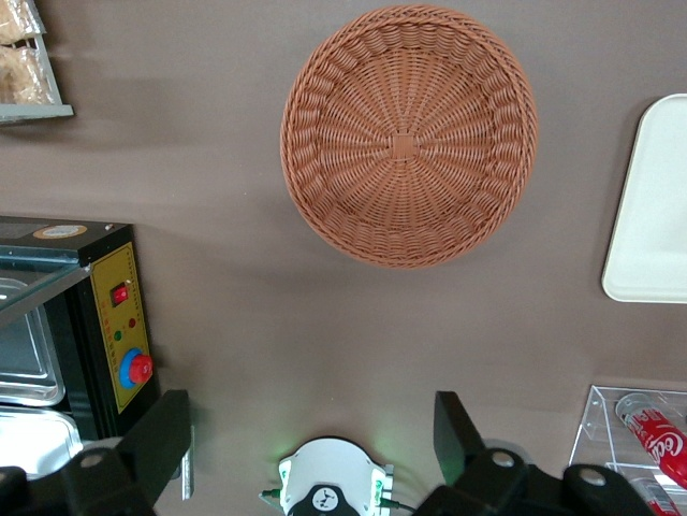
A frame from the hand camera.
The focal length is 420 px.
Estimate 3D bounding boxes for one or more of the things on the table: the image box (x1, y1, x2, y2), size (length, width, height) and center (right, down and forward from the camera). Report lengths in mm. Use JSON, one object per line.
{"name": "round wicker basket", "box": [281, 5, 538, 269], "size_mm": [283, 280, 59], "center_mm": [75, -134, 507]}

